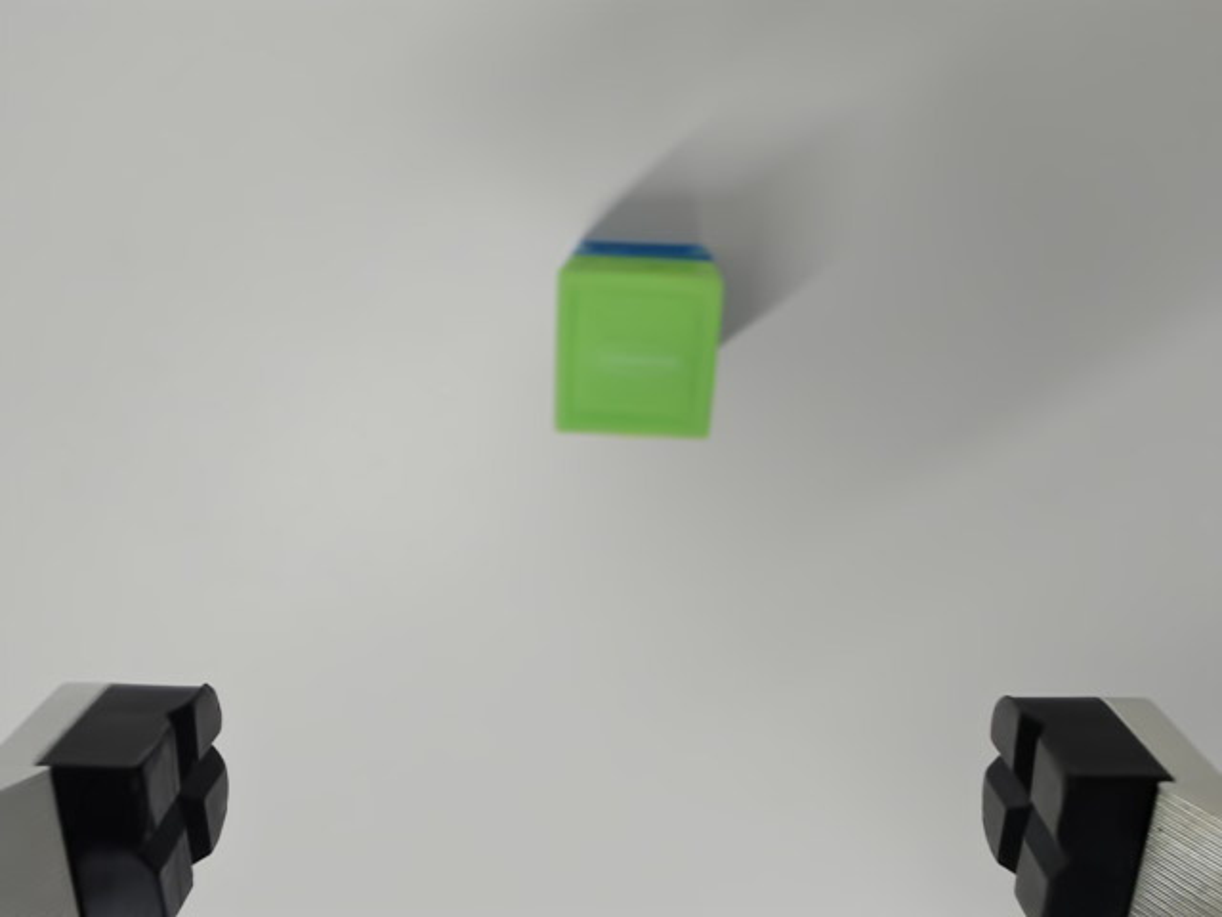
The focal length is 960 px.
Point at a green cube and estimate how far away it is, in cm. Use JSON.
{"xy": [638, 304], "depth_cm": 31.8}
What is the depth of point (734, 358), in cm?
43.0
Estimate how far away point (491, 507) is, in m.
0.453
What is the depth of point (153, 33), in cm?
39.2
